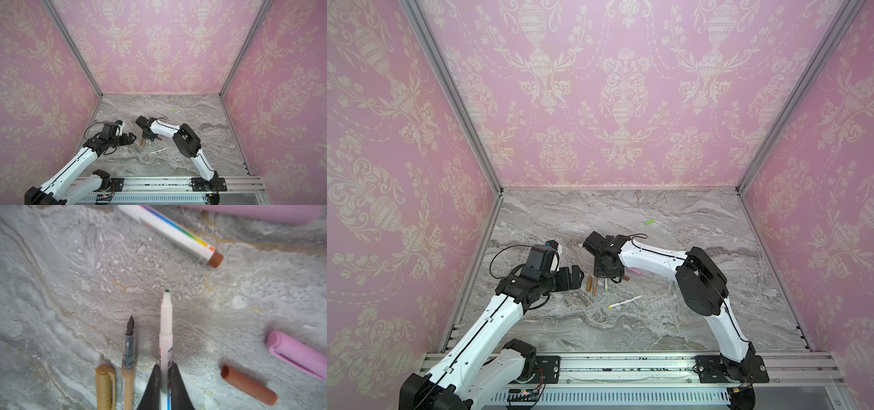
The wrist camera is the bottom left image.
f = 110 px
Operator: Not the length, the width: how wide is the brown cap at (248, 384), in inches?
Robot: 0.5 inches
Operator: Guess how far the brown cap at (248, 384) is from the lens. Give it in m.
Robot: 0.091 metres
